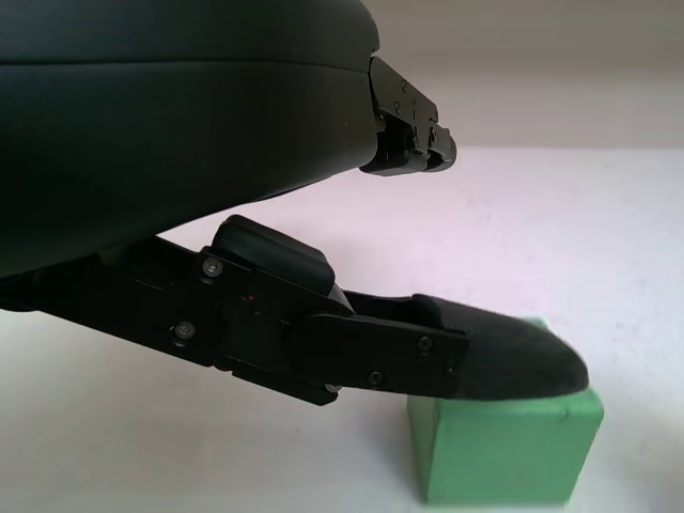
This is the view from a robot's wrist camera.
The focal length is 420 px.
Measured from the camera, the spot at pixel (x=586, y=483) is 15.6cm away.
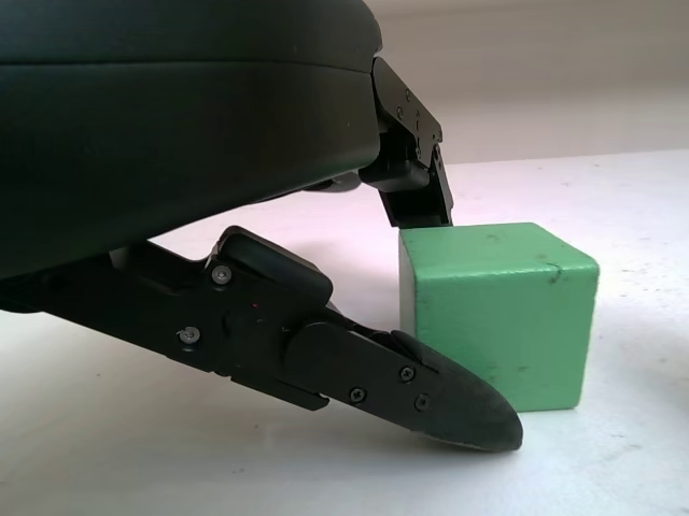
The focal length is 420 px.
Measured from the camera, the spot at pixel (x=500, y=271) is 11.3cm away.
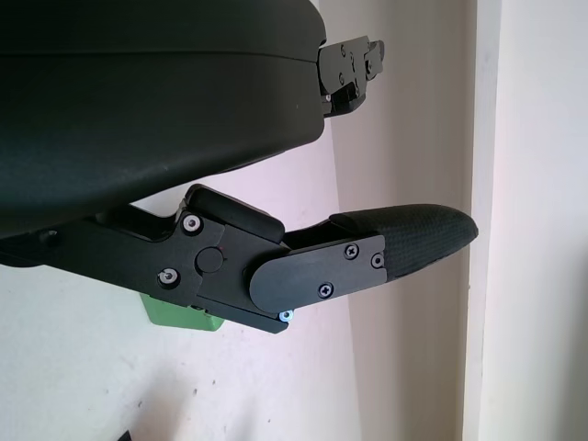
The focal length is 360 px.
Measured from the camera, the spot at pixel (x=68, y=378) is 16.7cm away.
